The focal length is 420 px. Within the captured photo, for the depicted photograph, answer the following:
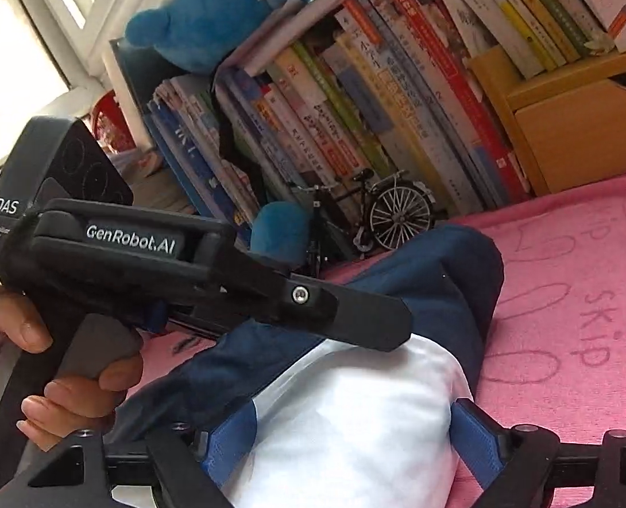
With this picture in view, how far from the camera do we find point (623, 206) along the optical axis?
0.723ft

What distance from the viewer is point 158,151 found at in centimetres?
51.4

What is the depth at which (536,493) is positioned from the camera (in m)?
0.06

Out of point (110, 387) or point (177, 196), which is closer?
point (110, 387)

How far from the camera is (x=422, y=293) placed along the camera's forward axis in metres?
0.19

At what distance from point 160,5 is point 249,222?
28.1 cm

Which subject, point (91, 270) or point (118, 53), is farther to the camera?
point (118, 53)

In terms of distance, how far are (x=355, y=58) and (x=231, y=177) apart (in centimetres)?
19.2

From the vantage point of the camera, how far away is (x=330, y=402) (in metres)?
0.13

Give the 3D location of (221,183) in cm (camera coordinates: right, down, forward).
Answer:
(-10.6, -8.3, 49.0)

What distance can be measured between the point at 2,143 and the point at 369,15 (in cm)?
79.4

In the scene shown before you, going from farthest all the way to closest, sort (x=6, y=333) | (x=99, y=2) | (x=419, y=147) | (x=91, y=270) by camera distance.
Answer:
(x=99, y=2)
(x=419, y=147)
(x=6, y=333)
(x=91, y=270)

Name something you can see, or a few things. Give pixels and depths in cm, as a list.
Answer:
- small model bicycle [373, 215]: 41.4 cm

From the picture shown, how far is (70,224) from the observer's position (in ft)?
0.41

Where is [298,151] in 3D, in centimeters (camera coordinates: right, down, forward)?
(-1.7, -11.0, 45.1)

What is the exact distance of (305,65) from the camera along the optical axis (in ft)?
1.30

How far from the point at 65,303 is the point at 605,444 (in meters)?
0.20

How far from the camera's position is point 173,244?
120 mm
